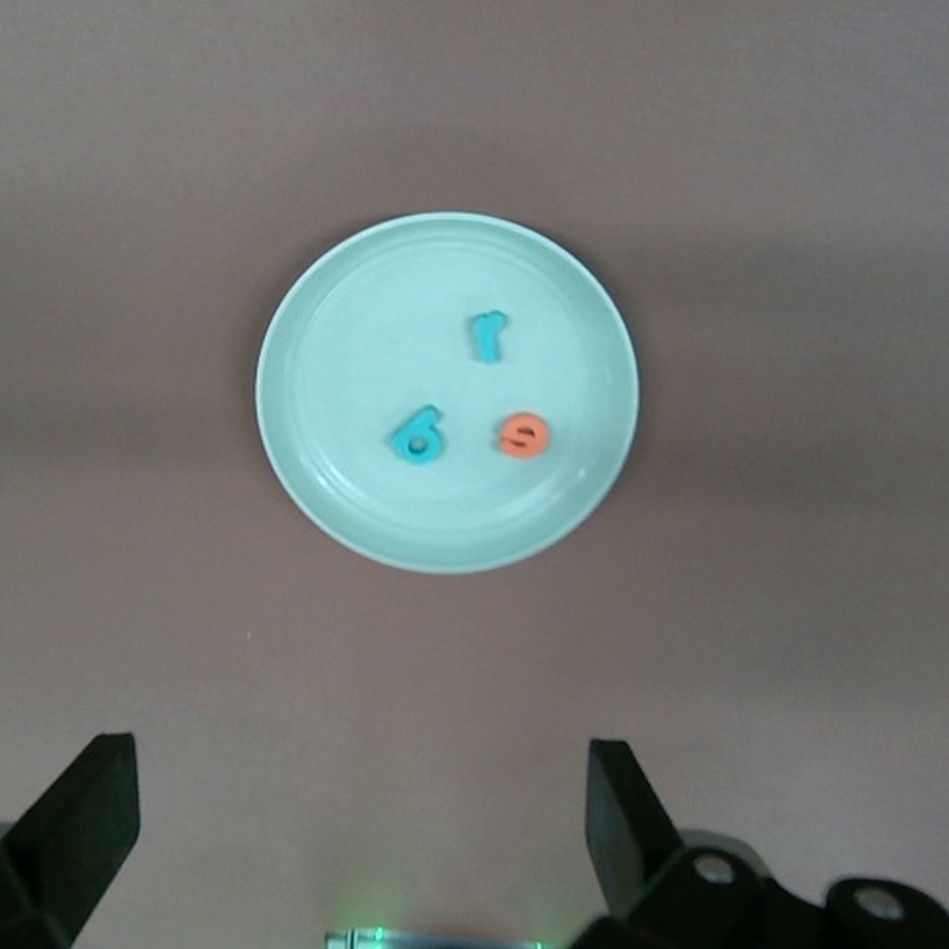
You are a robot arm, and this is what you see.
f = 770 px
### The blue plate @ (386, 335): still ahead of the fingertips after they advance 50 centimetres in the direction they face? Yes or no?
no

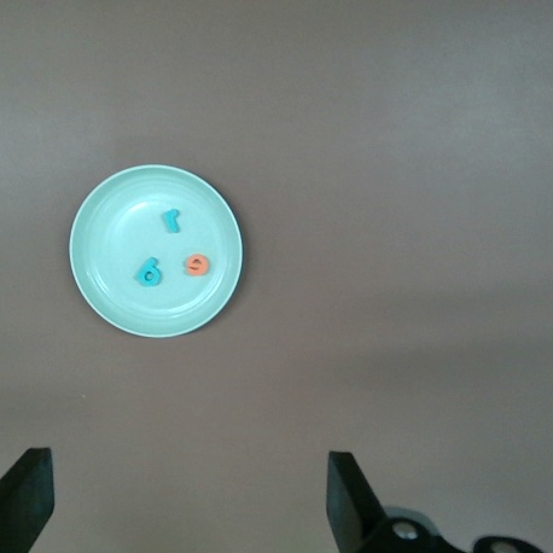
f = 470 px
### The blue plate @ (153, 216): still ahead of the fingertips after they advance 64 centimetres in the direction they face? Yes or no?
no

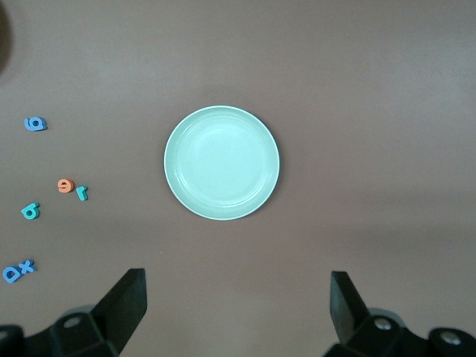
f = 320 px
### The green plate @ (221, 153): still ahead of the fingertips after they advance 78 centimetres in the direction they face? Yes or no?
no

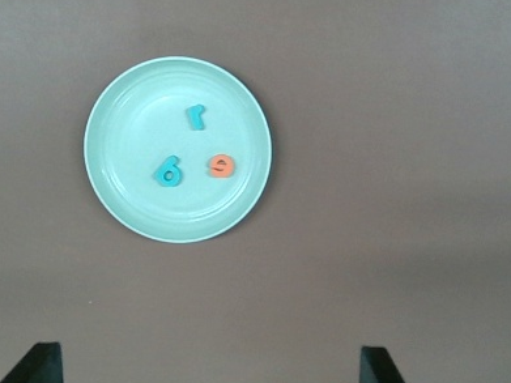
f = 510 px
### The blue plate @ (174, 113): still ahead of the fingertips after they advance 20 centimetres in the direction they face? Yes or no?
yes

